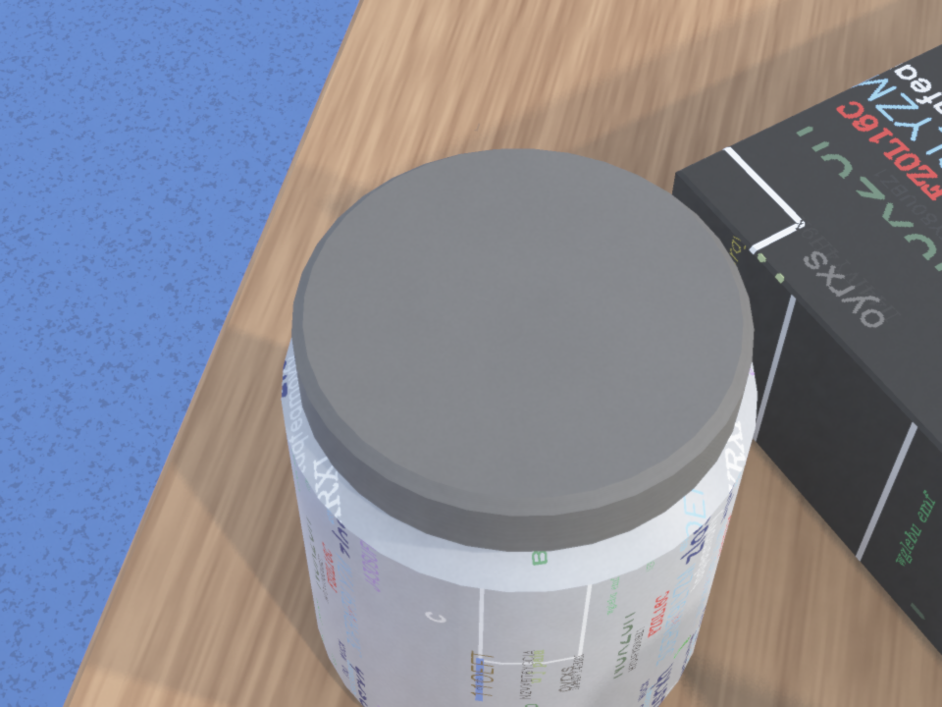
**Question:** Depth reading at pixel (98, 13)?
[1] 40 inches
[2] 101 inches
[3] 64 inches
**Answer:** 3

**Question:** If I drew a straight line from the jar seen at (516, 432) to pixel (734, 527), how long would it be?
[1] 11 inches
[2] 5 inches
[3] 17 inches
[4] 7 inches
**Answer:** 2

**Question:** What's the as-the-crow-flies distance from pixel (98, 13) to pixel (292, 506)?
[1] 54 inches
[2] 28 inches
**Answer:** 1

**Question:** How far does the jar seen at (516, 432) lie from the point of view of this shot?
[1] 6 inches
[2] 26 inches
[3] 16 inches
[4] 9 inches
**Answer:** 4

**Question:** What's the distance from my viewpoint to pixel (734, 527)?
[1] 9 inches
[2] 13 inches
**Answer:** 2

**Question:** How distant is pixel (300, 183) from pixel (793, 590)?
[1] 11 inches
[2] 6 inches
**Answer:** 2

